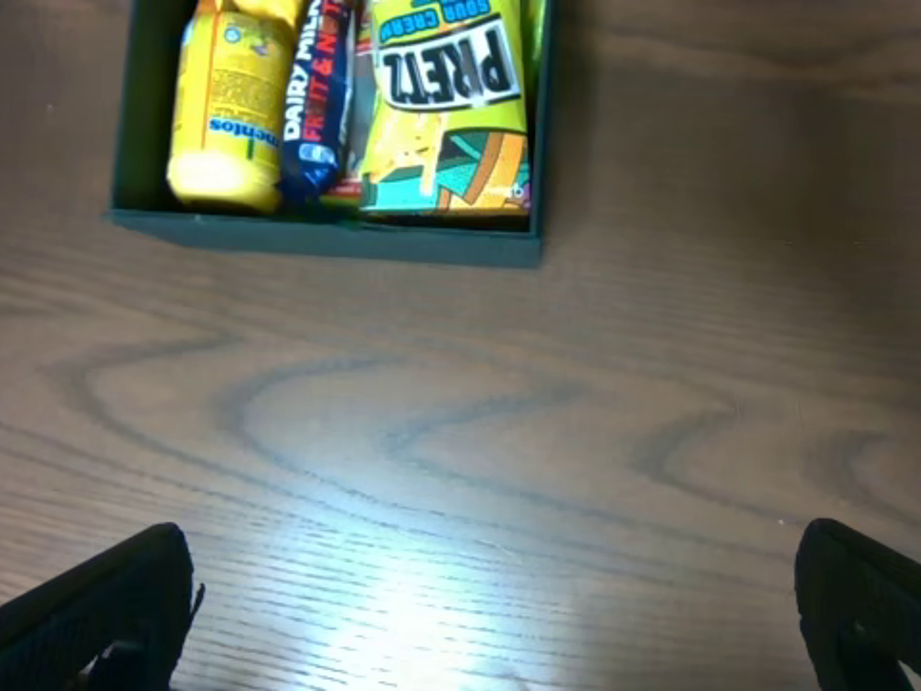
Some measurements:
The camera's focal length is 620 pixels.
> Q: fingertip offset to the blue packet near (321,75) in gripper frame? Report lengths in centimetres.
8.2cm to the left, 6.4cm up, 26.0cm forward.
